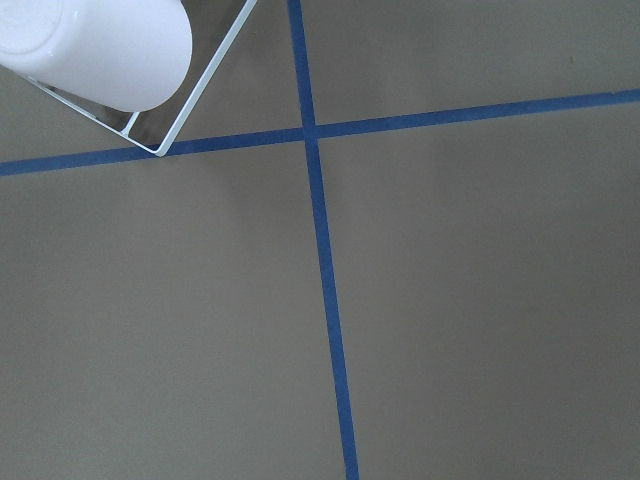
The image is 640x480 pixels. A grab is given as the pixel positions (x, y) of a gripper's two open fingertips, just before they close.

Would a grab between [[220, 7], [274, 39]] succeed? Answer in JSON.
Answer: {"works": false, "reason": "misses"}

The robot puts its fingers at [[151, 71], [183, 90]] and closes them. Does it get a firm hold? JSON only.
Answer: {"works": false, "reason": "misses"}

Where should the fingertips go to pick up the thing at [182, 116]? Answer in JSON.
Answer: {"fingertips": [[179, 84], [211, 102]]}

